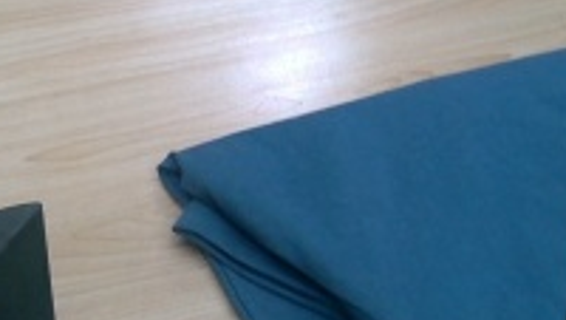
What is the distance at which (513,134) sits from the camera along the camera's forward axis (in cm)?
35.8

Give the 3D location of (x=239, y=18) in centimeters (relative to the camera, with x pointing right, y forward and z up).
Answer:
(-3.0, 42.2, 9.5)

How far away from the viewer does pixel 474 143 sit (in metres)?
0.347

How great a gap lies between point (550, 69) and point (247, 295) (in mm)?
258

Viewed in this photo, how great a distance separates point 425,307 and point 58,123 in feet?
0.679

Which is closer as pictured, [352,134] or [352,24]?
[352,134]

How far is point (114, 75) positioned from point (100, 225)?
11.4 cm

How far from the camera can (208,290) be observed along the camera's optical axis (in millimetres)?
263

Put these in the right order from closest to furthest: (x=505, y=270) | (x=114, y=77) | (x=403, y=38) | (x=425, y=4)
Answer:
(x=505, y=270)
(x=114, y=77)
(x=403, y=38)
(x=425, y=4)

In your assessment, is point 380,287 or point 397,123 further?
point 397,123

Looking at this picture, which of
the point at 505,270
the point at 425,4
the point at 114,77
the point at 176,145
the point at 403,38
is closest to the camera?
the point at 505,270

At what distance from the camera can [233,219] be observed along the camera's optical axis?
0.899 ft

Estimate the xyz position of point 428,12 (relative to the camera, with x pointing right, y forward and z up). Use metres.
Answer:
(0.107, 0.468, 0.108)

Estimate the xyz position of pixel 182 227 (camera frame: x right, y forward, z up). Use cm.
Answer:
(-4.5, 27.0, -3.0)

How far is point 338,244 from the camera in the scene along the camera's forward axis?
271mm

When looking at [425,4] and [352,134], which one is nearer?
[352,134]

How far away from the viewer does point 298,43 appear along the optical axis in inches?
16.16

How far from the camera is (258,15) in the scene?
0.427 meters

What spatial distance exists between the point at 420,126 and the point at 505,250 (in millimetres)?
84

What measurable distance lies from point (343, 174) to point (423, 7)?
215 mm

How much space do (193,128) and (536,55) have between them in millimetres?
230

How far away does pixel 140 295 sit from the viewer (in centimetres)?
25.5

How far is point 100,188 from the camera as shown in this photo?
0.294 meters
